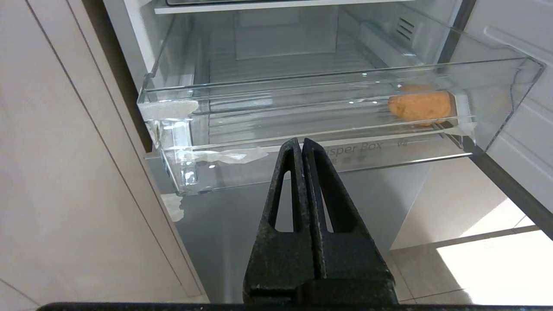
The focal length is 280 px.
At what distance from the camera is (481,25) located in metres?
0.371

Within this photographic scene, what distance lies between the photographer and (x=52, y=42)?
453 mm

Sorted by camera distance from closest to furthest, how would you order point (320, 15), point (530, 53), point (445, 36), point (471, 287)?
point (530, 53), point (445, 36), point (320, 15), point (471, 287)

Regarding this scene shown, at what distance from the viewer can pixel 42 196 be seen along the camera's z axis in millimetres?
636

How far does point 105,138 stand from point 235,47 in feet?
1.109

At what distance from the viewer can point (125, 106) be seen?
546mm

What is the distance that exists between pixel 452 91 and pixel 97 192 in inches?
29.29

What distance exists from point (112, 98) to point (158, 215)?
36.0cm

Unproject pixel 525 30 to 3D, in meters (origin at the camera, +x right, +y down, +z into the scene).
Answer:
(0.282, -0.143, 0.313)

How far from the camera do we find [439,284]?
103.9cm

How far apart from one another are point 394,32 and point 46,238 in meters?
0.987

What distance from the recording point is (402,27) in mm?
557

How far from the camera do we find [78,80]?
0.496 meters

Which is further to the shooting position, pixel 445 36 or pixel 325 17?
pixel 325 17

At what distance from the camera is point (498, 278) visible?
1044 mm

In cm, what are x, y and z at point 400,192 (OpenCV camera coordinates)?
(31.0, 9.0, 70.1)

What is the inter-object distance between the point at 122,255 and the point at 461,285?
3.900 feet

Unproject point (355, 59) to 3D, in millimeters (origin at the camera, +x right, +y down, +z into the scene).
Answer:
(173, -218, 619)

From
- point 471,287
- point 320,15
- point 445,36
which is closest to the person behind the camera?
point 445,36

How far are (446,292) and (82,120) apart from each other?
1.258 meters

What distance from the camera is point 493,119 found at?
1.188ft

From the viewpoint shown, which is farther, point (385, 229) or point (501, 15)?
point (385, 229)
